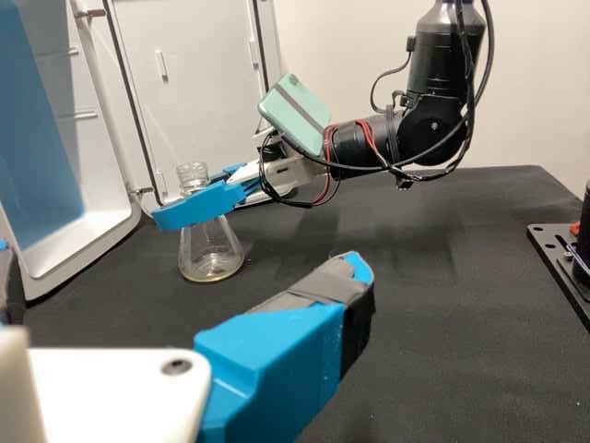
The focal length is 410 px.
Estimate the distance from the camera to the flask near (210, 244). (Unit: centimetres) Leave out the unit. -> 48.2
Which sits closer to the camera, pixel (68, 312) or pixel (470, 337), in this frame? -> pixel (470, 337)
Of pixel (518, 14) and pixel (527, 222), which one is farther from the camera? -> pixel (518, 14)
